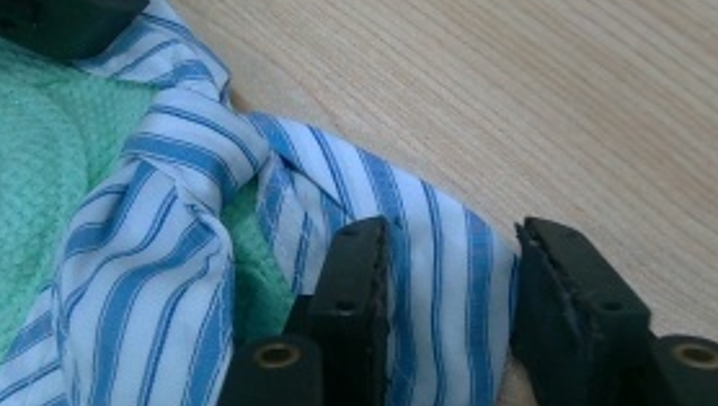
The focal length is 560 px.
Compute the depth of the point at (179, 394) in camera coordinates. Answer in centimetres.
Roughly 8.4 centimetres.
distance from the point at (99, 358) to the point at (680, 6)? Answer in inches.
Roughly 5.5 inches.
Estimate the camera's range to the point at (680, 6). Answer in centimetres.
Roughly 12.4 centimetres.
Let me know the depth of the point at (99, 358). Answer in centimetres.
Roughly 9.6 centimetres.
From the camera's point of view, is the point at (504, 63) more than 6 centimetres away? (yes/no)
Yes.
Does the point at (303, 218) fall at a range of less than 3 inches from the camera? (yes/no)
No.
